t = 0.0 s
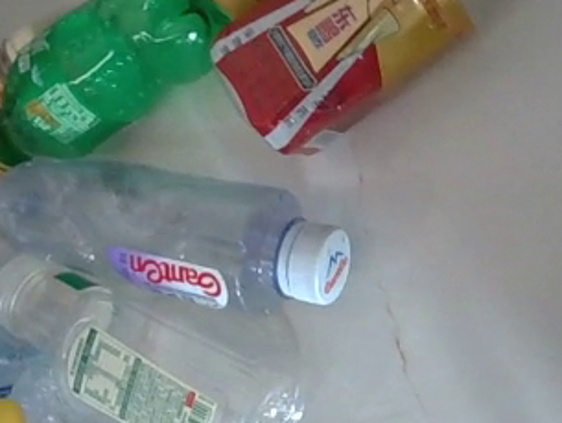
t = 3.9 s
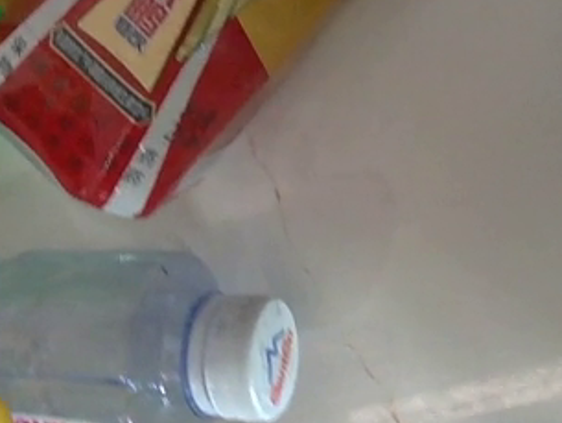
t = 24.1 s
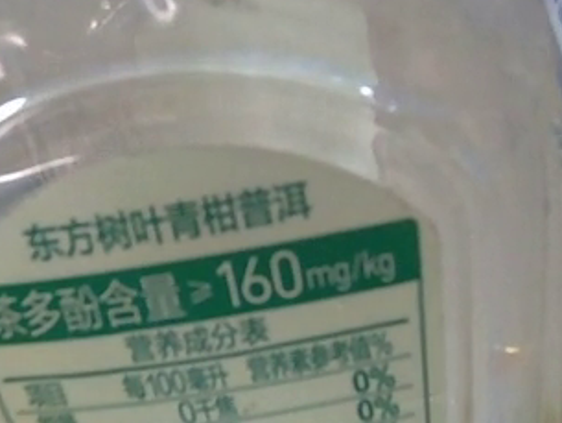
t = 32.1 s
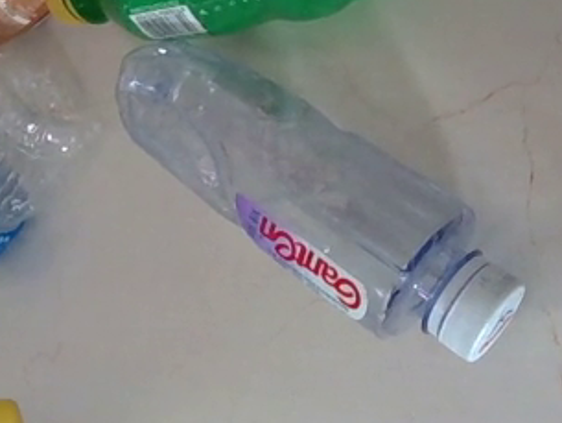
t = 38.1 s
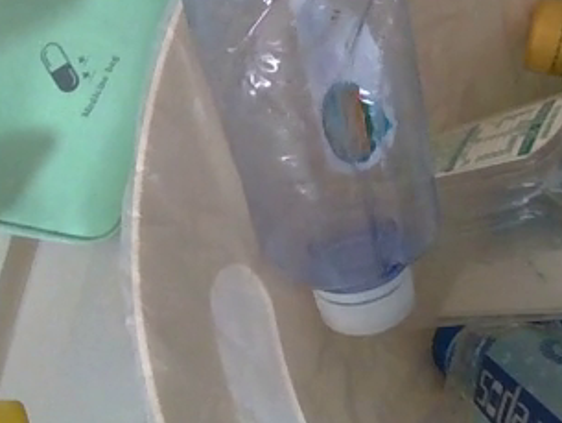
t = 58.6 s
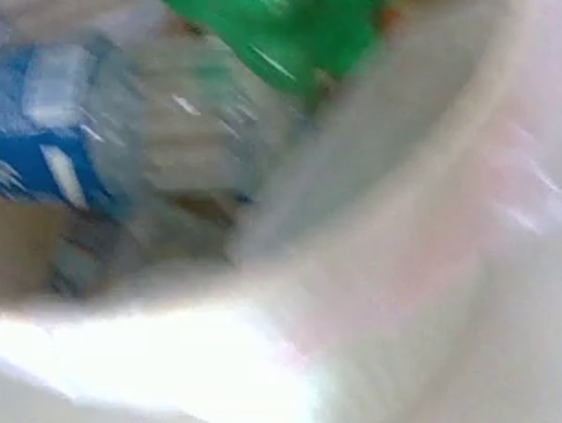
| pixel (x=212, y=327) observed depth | 18.8 cm. |
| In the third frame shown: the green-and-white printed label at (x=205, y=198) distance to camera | 5.5 cm. |
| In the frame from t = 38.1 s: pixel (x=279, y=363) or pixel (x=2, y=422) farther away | Pixel (x=279, y=363). |
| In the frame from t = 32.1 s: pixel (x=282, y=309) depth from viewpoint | 31.5 cm. |
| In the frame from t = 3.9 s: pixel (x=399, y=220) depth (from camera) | 19.6 cm. |
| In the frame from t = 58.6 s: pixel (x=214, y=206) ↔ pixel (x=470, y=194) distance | 10.7 cm. |
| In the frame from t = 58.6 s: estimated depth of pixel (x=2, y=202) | 31.6 cm. |
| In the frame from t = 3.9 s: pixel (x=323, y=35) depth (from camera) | 19.2 cm. |
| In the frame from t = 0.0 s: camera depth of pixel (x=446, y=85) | 30.0 cm. |
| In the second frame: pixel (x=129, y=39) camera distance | 15.0 cm. |
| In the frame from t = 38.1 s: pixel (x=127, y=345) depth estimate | 60.3 cm. |
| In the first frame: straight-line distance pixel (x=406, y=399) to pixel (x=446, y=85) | 13.1 cm. |
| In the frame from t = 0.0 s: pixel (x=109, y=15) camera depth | 32.0 cm. |
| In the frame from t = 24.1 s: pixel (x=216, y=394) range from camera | 5.7 cm. |
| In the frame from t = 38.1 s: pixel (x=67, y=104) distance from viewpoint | 53.4 cm. |
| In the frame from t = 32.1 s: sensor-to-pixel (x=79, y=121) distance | 37.3 cm. |
